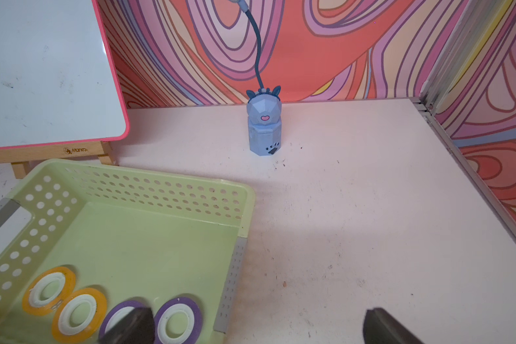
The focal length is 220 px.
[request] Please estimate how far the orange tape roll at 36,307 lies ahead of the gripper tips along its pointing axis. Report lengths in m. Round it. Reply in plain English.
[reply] In the pointing direction, the distance still to close between the jaws and the orange tape roll at 36,307 is 0.11m.
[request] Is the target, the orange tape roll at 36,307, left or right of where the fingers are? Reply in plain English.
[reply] To grasp the orange tape roll at 36,307, the jaws have to slide left.
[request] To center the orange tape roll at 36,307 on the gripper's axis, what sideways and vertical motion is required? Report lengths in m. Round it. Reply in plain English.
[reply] To line the gripper up with the orange tape roll at 36,307 in its own frame, it should move 0.27m left and 0.14m down.
